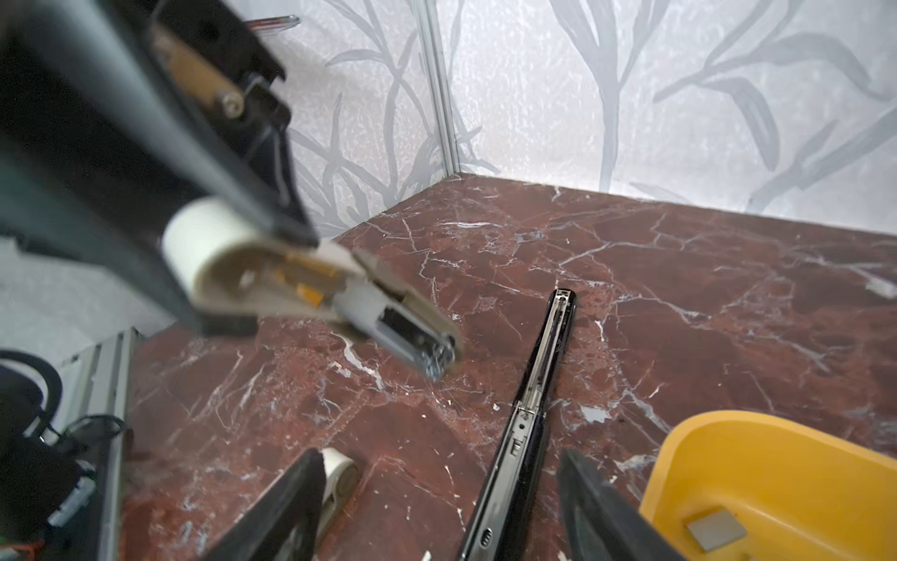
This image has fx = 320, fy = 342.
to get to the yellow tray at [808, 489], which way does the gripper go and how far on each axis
right 19.6 centimeters, down 7.7 centimeters, forward 3.8 centimeters

